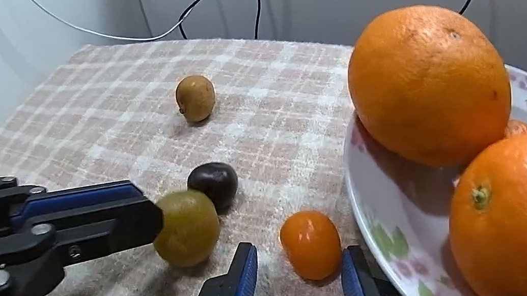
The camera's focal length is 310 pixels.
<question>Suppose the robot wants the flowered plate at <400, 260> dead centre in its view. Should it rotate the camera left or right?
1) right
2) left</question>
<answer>1</answer>
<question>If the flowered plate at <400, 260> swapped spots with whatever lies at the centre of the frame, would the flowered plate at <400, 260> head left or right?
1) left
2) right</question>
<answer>1</answer>
